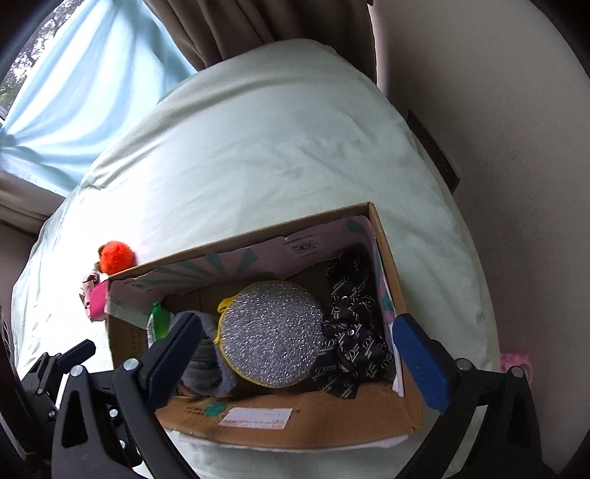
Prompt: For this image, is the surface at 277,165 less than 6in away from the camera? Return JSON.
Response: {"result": false}

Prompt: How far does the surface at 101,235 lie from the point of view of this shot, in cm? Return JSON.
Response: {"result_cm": 39.7}

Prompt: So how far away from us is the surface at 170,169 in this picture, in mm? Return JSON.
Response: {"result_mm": 363}

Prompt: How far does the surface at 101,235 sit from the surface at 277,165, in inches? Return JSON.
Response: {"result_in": 18.1}

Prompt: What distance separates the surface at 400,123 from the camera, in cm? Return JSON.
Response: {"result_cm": 25.1}

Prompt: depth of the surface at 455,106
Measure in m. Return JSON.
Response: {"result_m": 0.283}

